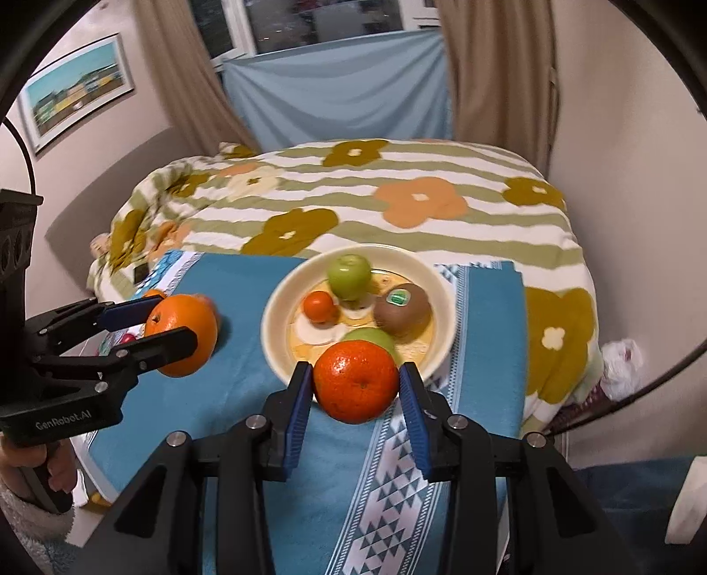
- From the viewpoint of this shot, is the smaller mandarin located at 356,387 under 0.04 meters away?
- no
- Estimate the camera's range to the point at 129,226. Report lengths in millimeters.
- 839 millimeters, roughly.
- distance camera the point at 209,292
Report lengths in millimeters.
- It's 388 millimeters away.
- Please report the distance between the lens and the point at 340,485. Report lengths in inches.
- Close to 7.9 inches.
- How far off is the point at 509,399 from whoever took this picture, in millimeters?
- The camera is 213 millimeters from the point at 509,399.
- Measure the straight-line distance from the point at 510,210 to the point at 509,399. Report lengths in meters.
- Roughly 0.656 meters.
